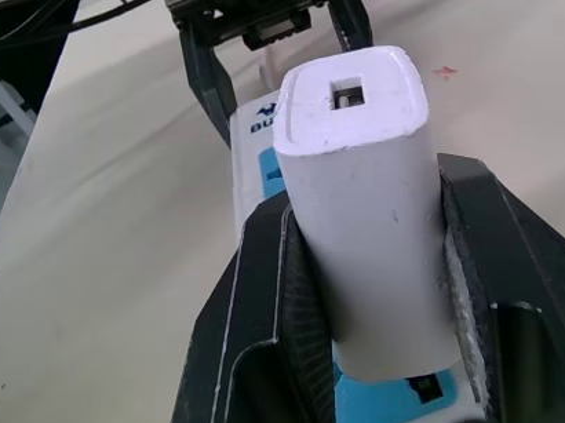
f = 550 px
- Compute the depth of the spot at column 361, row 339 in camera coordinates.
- 8.6 cm
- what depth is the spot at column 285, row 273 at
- 7.1 cm
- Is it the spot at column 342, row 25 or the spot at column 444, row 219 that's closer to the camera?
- the spot at column 444, row 219
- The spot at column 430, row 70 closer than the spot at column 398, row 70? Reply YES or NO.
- NO
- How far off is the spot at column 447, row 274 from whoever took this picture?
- 8.1 cm
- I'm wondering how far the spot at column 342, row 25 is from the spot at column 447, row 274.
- 16.9 cm
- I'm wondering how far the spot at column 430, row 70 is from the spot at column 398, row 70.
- 17.7 cm
